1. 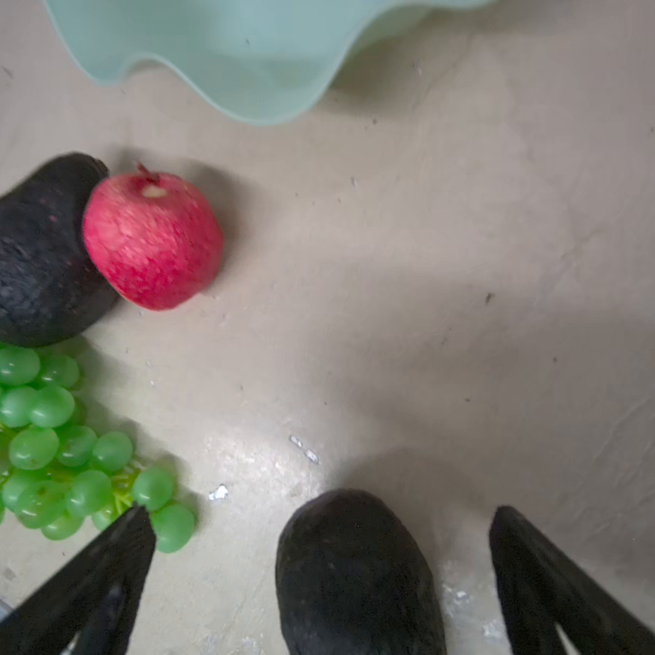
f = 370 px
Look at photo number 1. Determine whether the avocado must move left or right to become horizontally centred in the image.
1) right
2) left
1
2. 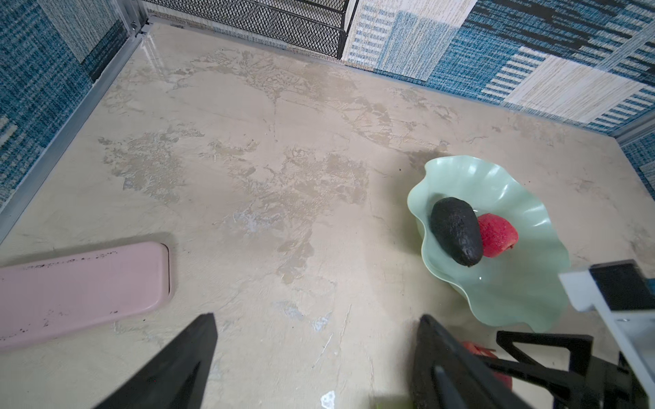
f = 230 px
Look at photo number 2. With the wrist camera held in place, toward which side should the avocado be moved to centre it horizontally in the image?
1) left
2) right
1
